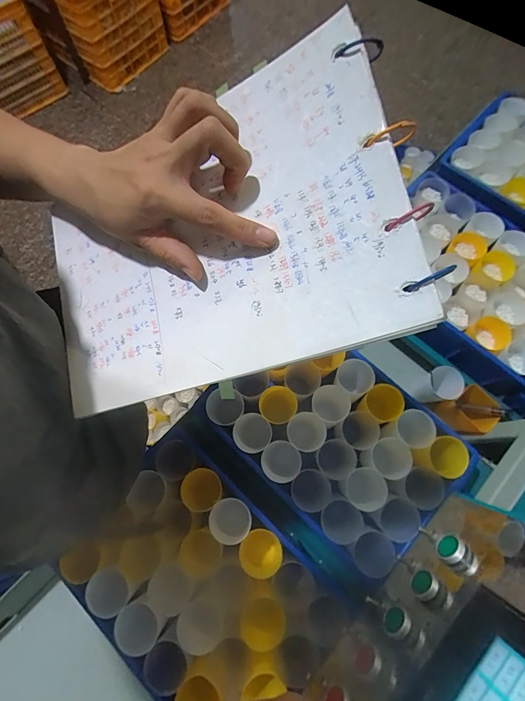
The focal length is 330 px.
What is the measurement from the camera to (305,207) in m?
0.21

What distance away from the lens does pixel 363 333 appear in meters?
0.19

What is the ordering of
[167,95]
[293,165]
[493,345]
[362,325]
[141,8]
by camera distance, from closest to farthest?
[362,325] → [293,165] → [493,345] → [141,8] → [167,95]

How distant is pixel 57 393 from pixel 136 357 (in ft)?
0.27

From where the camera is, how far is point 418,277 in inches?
7.09

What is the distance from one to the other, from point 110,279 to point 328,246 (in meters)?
0.19

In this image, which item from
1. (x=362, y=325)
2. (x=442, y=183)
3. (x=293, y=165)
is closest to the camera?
(x=362, y=325)

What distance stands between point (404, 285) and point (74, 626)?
1142 millimetres

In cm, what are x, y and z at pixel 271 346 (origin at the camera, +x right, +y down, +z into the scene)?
(0.6, -0.3, 22.0)

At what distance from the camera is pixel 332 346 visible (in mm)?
202

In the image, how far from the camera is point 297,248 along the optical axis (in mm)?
215

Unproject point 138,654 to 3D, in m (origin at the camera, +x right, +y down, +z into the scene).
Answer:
(-0.171, 0.418, 0.457)

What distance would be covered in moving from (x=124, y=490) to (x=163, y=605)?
0.650ft

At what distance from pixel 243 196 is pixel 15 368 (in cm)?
20.4

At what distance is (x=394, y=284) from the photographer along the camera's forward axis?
0.614 ft

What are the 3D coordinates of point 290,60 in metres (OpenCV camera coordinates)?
(0.018, -0.186, 0.215)

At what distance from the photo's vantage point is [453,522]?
0.37 metres

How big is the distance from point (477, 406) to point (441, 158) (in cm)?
54.2

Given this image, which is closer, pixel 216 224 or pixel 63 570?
pixel 216 224

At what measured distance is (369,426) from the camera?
1.945 feet

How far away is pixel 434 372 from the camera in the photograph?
2.119 ft

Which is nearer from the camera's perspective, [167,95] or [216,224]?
[216,224]

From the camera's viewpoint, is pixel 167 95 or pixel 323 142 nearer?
pixel 323 142
